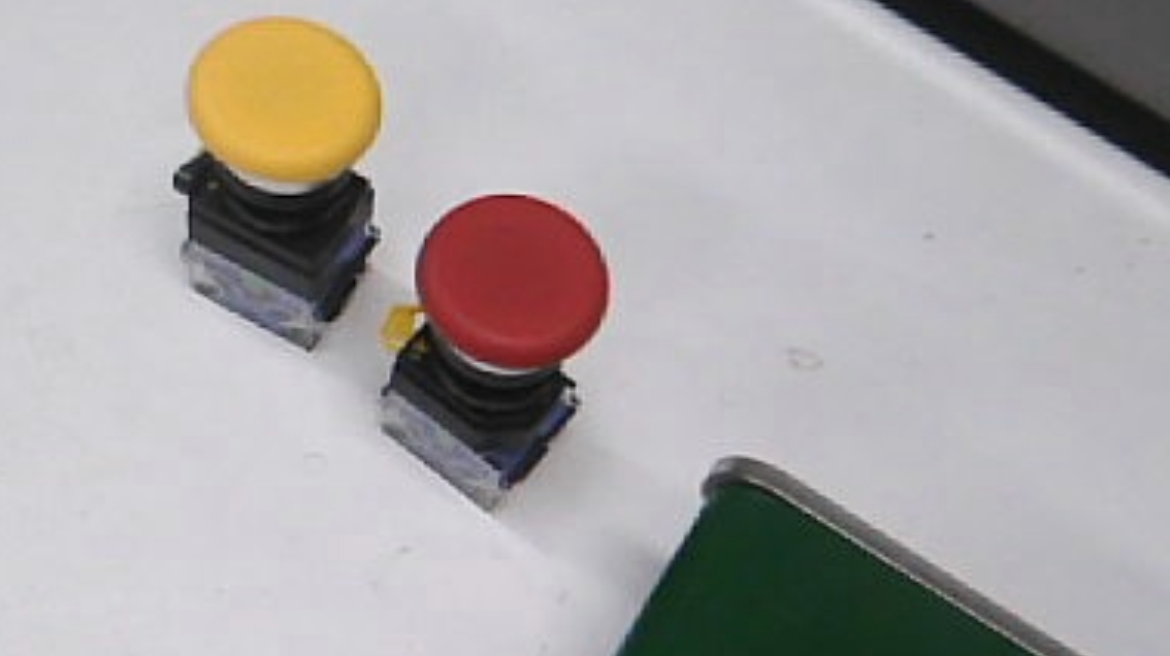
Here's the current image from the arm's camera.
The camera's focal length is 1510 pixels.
Q: How wide is the yellow button located at x=283, y=94, so I know how far to open the claw? Use centimetres.
A: 3.7 cm
Q: Say the depth of the red button located at x=509, y=270. Use centimetres.
A: 29.9 cm
Q: Ignore everything else; how wide is the red button located at x=509, y=270? Use centimetres.
A: 3.8 cm
Q: I'd like the distance from the camera to the yellow button located at x=283, y=94. Use centimetres.
A: 30.4 cm
Q: What's the spatial distance between the yellow button located at x=283, y=94 and the red button located at x=509, y=270? Use centimetres.
A: 5.8 cm
